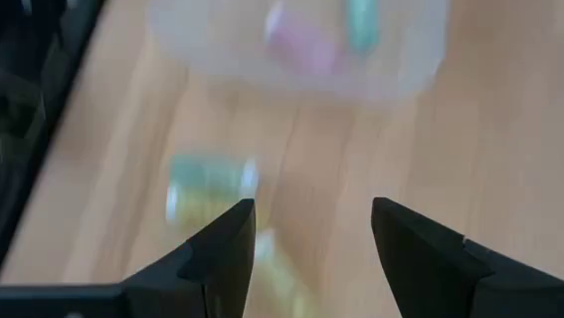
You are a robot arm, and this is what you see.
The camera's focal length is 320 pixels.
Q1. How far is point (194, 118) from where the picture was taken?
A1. That's 26.3 cm.

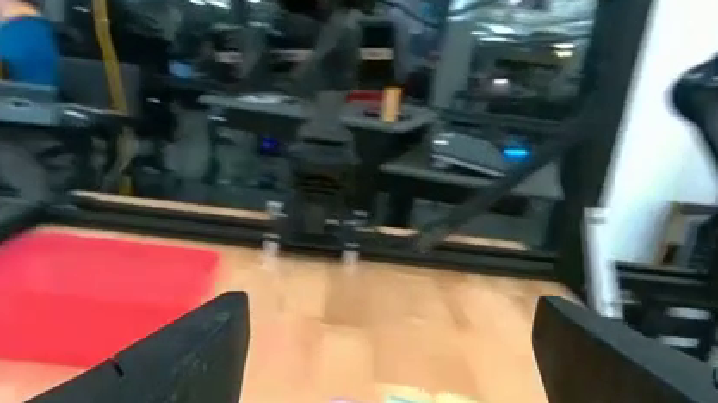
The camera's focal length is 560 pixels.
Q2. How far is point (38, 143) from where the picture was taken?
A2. That's 190.6 cm.

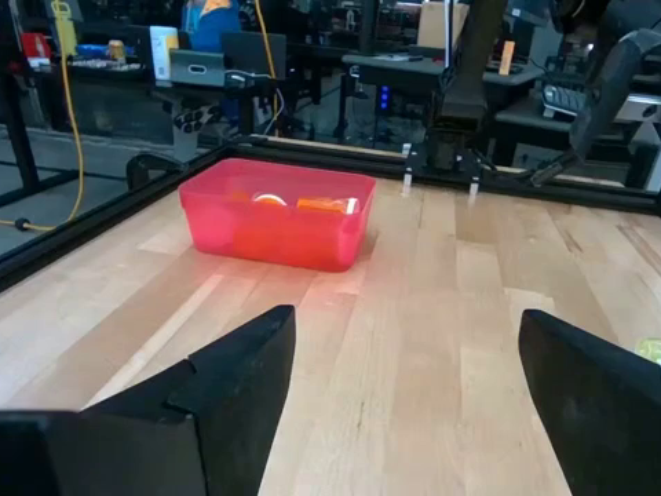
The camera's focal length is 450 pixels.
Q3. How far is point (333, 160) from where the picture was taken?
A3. That's 76.1 cm.

